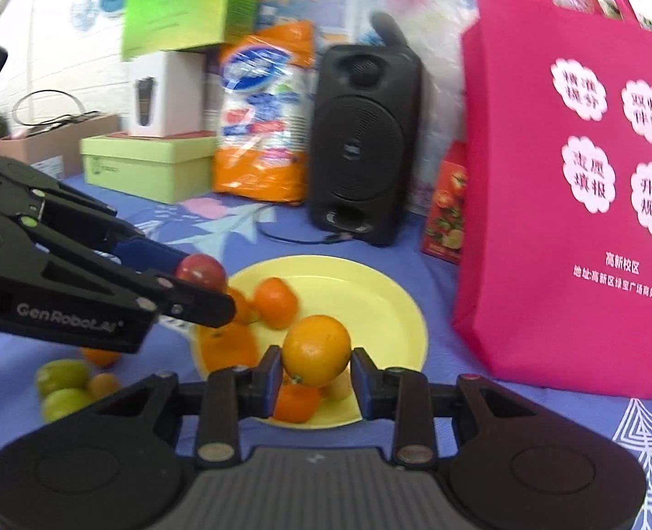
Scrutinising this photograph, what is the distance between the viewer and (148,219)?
0.413 metres

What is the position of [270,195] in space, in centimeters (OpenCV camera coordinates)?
(-7.7, -9.7, 46.4)

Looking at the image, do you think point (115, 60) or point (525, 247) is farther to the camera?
point (115, 60)

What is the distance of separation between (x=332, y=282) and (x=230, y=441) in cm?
27.3

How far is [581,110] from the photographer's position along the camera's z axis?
0.763 ft

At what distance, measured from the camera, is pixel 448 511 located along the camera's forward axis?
0.132ft

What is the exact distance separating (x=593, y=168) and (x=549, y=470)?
0.303m

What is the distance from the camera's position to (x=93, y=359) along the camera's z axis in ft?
0.692

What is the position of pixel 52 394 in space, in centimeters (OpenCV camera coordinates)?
(-17.4, 8.2, 15.1)

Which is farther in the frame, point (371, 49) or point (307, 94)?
point (307, 94)

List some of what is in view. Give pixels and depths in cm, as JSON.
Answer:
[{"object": "pink bag", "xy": [567, 206], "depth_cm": 22.9}, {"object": "plate", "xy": [384, 307], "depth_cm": 30.4}, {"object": "orange", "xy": [316, 350], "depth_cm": 12.5}, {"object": "apple", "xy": [200, 271], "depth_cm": 15.9}]

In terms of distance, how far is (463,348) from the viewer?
0.882 ft

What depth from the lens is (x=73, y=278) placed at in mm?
78

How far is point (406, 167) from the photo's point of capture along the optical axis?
0.347 meters

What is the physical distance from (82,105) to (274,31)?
0.655m

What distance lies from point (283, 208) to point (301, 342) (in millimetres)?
359

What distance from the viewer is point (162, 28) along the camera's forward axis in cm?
40.9

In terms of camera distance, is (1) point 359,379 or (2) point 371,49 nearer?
(1) point 359,379
